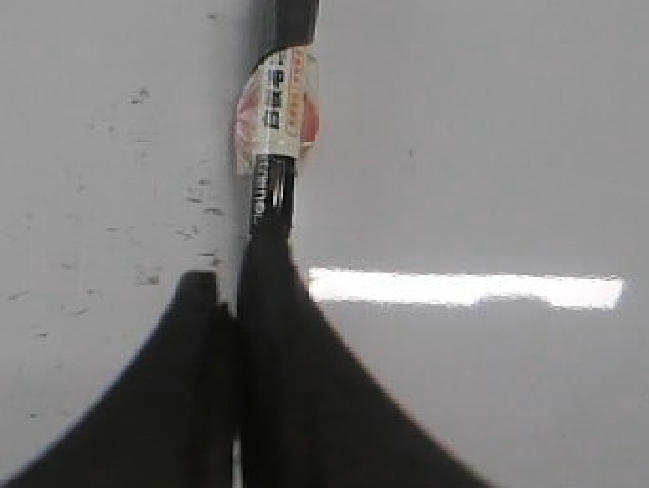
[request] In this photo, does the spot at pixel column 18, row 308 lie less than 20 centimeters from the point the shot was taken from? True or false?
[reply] False.
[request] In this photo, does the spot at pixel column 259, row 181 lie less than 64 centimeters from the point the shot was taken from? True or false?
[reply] True.
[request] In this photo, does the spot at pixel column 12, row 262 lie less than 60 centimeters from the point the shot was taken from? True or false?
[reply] True.
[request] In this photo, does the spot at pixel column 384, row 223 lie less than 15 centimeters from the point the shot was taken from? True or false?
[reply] False.
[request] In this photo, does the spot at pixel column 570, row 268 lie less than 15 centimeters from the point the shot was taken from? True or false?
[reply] False.
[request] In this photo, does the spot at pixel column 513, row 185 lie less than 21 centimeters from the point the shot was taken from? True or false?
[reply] False.
